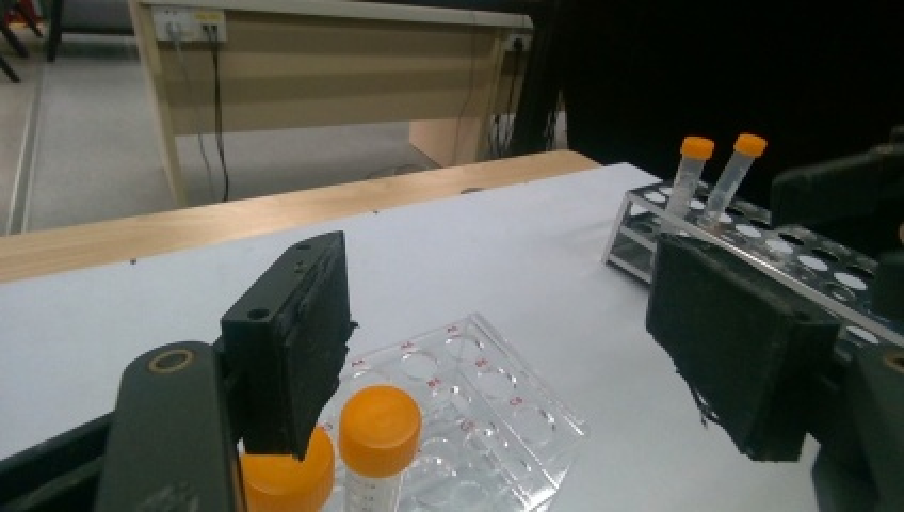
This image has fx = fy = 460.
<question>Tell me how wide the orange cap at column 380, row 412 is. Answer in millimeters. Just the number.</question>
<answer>19</answer>
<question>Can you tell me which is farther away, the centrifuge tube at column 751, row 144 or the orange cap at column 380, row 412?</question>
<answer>centrifuge tube</answer>
